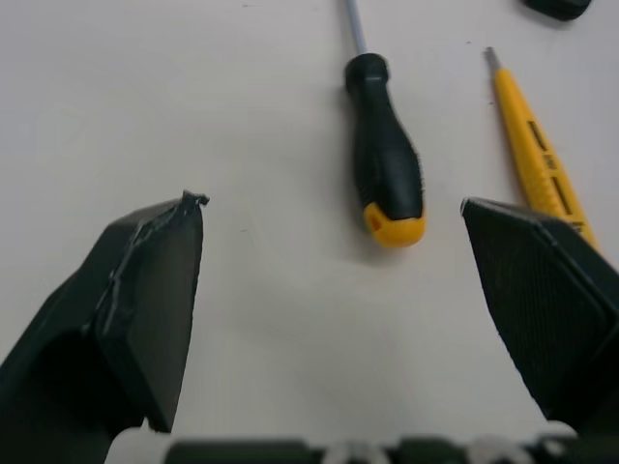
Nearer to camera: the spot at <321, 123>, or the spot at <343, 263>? The spot at <343, 263>
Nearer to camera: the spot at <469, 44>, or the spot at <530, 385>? The spot at <530, 385>
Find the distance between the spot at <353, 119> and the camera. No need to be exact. 18 centimetres
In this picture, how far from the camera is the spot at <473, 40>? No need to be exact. 20 centimetres
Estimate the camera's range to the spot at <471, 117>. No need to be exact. 19 centimetres
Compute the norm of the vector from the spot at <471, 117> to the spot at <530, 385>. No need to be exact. 15 centimetres
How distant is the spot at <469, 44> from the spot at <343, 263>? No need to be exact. 14 centimetres
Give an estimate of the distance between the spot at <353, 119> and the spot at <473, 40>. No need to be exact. 8 centimetres
